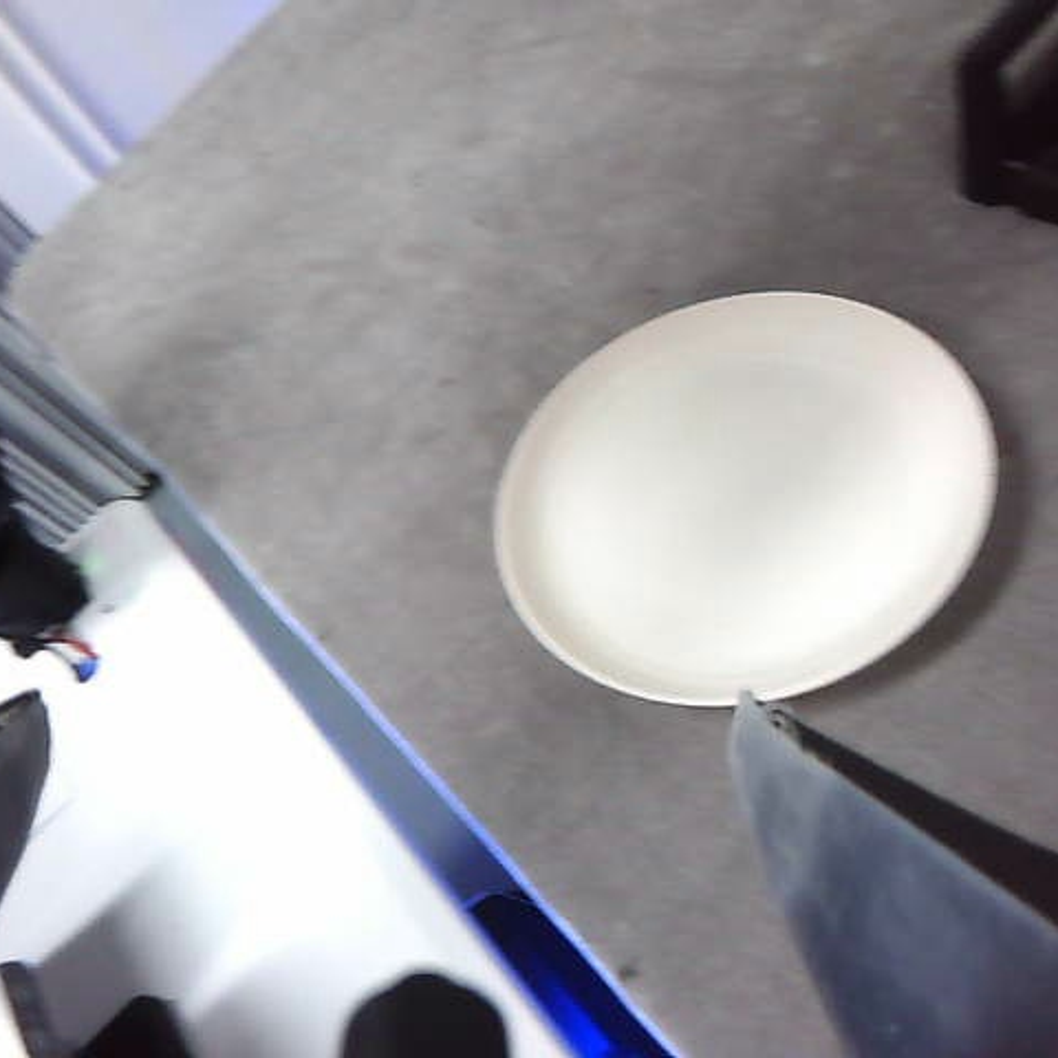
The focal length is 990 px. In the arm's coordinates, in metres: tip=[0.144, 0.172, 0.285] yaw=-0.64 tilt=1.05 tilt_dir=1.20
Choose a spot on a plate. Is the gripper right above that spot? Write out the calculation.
Plate: pixel (746, 497)
Spot straight below the gripper: (751, 1038)
Error right in the picture ~ 0.039 m
Error up in the picture ~ 0.211 m
Picture right, in the arm's axes = (cos(yaw), sin(yaw)) = (cos(-0.64), sin(-0.64)) = (0.802, -0.597)
Picture up, in the arm's axes = (-sin(yaw), cos(yaw)) = (0.597, 0.802)
Move = error right * picture right + error up * picture up = 0.039 * (0.802, -0.597) + 0.211 * (0.597, 0.802) = (0.157, 0.146) m
New position = tip + move = (0.144, 0.172) + (0.157, 0.146) = (0.301, 0.318) m
Distance to move = sqrt(0.157**2 + 0.146**2) = 0.214 m
Lined up (within 0.02 m)? 0.214 >= 0.02, so no
